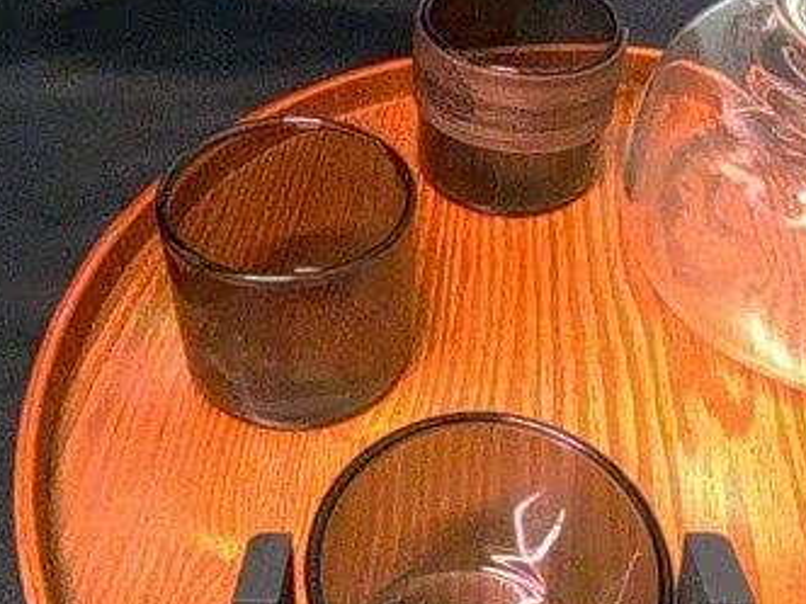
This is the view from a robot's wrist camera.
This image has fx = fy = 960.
[INFO] the smooth cup at pixel (285,214) breadth: 5.9 cm
[INFO] camera-to-smooth cup at pixel (285,214) distance: 28.8 cm
[INFO] the smooth cup at pixel (285,214) major axis length: 8.4 cm
